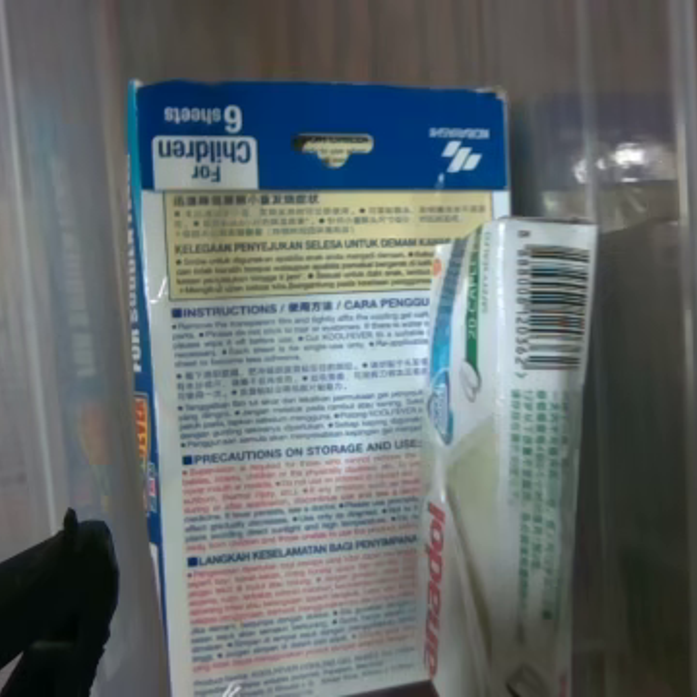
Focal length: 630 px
Prompt: Is the white-green carton seen at (514,273) within 2 cm of the gripper's line of approach? Write 1 for yes and 0 for no.
Response: 0

Prompt: How far is the white-green carton seen at (514,273) in front of your fingers, counting only the direction they point?
Response: roughly 5.3 cm

